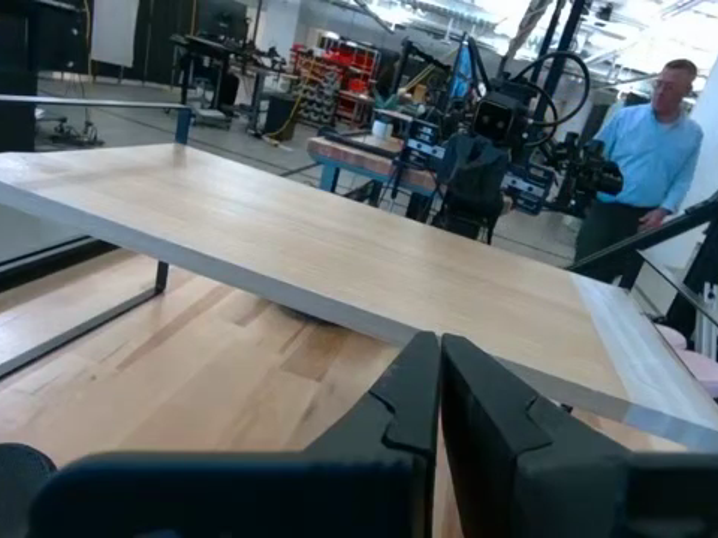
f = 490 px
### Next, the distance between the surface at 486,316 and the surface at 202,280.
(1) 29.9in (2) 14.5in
2

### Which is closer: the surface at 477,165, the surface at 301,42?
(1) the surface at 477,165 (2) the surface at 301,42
1

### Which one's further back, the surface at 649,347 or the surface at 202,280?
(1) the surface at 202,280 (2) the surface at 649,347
1

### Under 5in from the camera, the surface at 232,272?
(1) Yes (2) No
2

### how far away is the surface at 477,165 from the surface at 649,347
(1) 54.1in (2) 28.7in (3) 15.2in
3

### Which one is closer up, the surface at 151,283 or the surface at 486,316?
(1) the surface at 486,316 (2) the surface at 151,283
1

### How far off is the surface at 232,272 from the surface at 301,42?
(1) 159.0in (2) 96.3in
1

